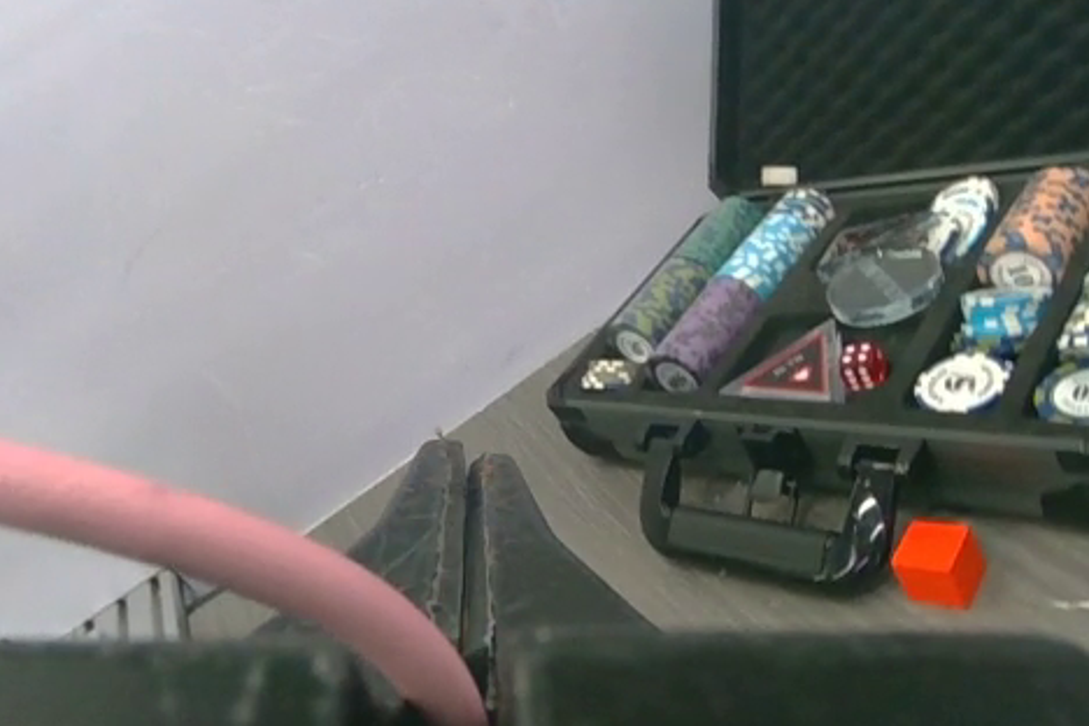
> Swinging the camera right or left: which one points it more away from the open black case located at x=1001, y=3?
left
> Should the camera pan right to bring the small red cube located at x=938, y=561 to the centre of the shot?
yes
